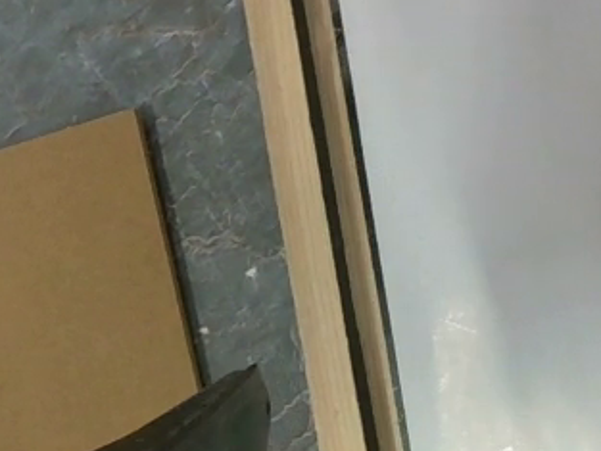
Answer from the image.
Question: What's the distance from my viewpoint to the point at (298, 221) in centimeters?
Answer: 23.1 cm

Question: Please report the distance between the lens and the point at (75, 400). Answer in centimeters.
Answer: 30.0 cm

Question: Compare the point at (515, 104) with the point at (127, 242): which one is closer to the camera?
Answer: the point at (515, 104)

